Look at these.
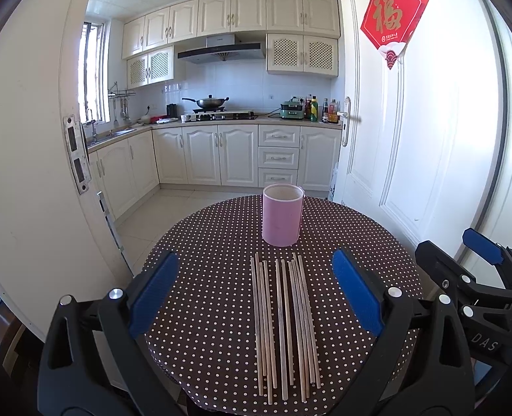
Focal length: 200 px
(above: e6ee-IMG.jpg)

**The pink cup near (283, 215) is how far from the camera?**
35.5 cm

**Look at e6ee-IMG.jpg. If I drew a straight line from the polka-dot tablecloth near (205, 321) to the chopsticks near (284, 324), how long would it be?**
11.0 cm

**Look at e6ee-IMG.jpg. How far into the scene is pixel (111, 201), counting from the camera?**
137.4 cm

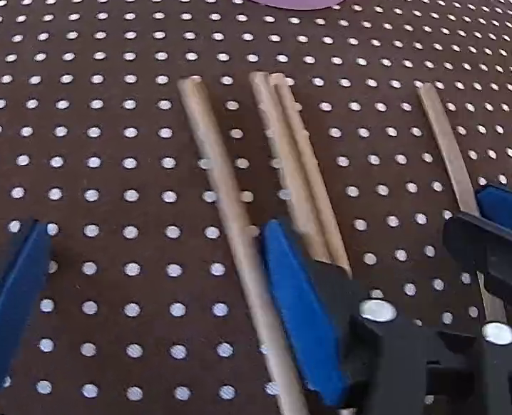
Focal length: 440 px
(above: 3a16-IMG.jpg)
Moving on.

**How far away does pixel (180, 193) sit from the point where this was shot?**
13.7 cm

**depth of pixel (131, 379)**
11.1 cm

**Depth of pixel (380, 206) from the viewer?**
14.9 cm

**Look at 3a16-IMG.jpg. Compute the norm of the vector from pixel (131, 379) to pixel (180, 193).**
6.0 cm

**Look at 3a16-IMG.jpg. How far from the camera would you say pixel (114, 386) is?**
10.9 cm

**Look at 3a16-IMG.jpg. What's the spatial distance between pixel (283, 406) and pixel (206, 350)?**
2.8 cm

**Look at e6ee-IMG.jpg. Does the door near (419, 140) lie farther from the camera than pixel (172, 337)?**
yes

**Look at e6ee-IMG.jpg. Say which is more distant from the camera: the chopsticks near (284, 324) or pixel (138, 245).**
pixel (138, 245)

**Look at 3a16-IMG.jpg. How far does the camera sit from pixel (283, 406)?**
11.5 cm

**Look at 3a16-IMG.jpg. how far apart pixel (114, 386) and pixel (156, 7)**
15.0 cm

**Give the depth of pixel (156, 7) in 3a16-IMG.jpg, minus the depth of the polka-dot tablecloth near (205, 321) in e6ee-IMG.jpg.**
-7.9 cm

